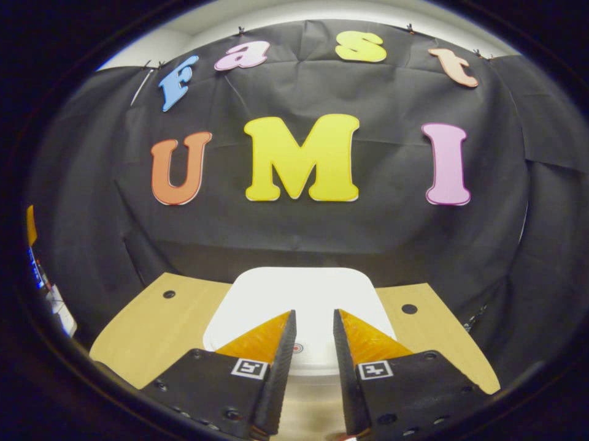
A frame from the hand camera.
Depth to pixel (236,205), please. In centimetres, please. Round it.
61cm

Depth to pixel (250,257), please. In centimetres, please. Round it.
63cm

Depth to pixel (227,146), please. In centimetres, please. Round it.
57cm

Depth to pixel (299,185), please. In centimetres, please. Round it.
56cm

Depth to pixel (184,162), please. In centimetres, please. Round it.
60cm

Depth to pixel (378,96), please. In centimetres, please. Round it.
46cm

